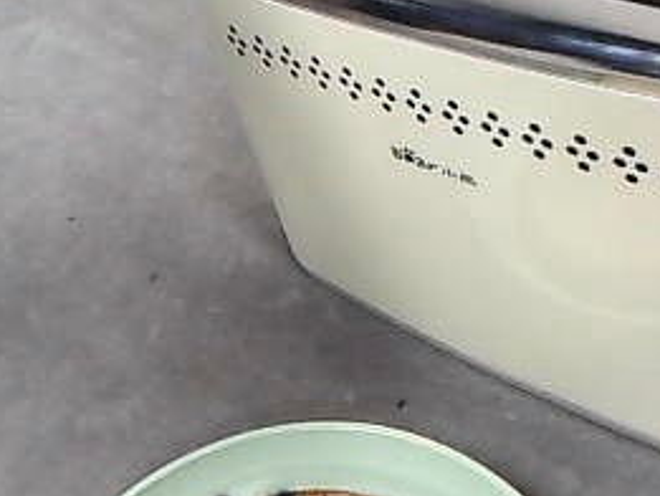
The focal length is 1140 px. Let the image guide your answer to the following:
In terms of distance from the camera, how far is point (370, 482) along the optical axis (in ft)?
1.34

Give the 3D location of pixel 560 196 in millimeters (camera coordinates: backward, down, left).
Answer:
(-323, -14, -64)

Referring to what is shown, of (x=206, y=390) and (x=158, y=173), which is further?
(x=158, y=173)

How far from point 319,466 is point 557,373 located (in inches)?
3.61

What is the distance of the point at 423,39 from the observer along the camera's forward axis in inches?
12.34

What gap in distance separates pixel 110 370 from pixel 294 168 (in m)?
0.14

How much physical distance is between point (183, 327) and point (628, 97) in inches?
10.62

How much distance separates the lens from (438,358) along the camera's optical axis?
458mm

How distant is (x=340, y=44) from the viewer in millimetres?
338

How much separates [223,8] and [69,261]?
0.22 m

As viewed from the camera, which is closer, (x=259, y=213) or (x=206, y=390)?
(x=206, y=390)

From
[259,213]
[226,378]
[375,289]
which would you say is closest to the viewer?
[375,289]

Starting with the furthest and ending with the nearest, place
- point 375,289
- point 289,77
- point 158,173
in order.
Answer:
1. point 158,173
2. point 375,289
3. point 289,77

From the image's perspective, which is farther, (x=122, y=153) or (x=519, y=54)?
(x=122, y=153)

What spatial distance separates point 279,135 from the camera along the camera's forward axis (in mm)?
406

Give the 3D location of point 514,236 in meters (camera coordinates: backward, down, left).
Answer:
(-0.351, -0.003, -0.056)

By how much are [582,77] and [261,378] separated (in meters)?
0.23

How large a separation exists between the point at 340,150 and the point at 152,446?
0.515 ft

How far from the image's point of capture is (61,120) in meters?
0.64

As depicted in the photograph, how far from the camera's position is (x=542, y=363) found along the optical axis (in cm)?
39.6

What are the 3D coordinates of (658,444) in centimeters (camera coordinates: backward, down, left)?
(-39.1, 6.6, -10.9)

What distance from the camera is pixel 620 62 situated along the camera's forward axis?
0.907 feet

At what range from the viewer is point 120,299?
20.63 inches
